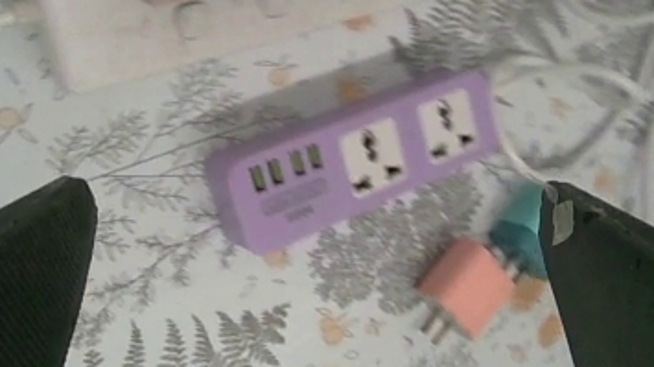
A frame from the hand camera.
(1) Which way, left or right in the image, would the socket strip @ (107, 35) be shoved if the plug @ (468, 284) were pushed straight into it?
Solution: left
(2) To push the plug off the nearer of the photo's left and right edges, which side of it do I poke, right or left?
Solution: left
(3) If the photo were rotated 180 degrees, would the socket strip @ (107, 35) be to the right or left of the purple power strip @ (308, 176)?
Solution: right
